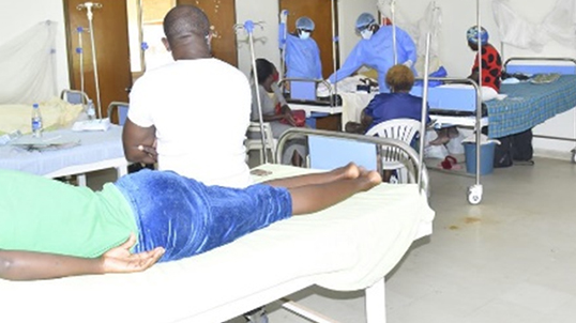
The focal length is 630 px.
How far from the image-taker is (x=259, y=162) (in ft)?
21.5

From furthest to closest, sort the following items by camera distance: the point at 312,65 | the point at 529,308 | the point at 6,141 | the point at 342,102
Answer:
1. the point at 312,65
2. the point at 342,102
3. the point at 6,141
4. the point at 529,308

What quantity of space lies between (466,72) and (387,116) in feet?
10.7

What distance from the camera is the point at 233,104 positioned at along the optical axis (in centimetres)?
217

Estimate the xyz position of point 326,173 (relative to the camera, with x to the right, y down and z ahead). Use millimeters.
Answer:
(144, 46, 2359)

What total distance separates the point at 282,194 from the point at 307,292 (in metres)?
1.33

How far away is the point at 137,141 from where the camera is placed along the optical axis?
2.26 meters

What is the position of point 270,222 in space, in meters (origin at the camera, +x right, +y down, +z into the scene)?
(-0.06, 0.20, 2.03)

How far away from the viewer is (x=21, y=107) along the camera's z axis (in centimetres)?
567

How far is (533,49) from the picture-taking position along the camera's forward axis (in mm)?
6443

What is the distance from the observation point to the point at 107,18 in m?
7.17

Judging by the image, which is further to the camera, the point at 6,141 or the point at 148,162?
the point at 6,141

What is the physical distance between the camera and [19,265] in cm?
151

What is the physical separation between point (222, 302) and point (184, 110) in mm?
702

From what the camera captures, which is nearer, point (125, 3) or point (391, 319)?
point (391, 319)

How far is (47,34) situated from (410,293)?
16.7 feet

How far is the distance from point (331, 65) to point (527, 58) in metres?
3.16

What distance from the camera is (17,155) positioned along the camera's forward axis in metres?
3.52

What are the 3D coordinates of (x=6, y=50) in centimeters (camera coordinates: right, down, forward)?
(-280, -111, 641)

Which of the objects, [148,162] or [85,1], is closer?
[148,162]

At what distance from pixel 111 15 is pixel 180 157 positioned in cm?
554

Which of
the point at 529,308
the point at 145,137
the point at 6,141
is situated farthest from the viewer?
the point at 6,141

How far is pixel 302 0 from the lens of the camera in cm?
854
